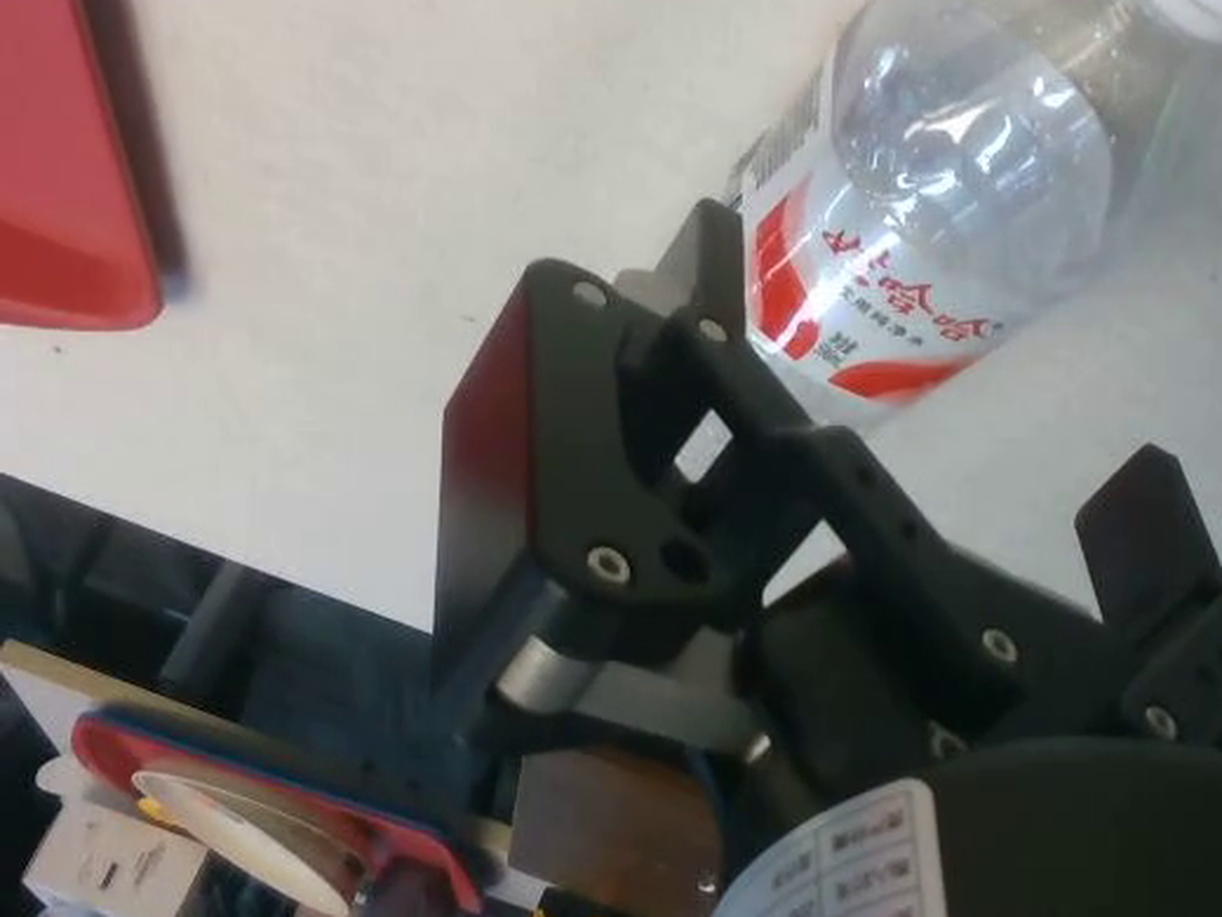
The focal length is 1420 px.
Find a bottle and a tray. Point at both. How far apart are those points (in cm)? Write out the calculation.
Bottle: at (964, 189), depth: about 24.6 cm
Tray: at (74, 165), depth: about 43.2 cm
Difference in the image plane: about 24.6 cm
Depth difference = 43.2 - 24.6 = 18.6 cm
Straight-line distance = sqrt(difference in the image plane^2 + depth difference^2) = sqrt(24.6^2 + 18.6^2) = 30.8 cm
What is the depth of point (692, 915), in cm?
115.3
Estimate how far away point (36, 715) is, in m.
1.372
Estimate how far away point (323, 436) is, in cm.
53.9
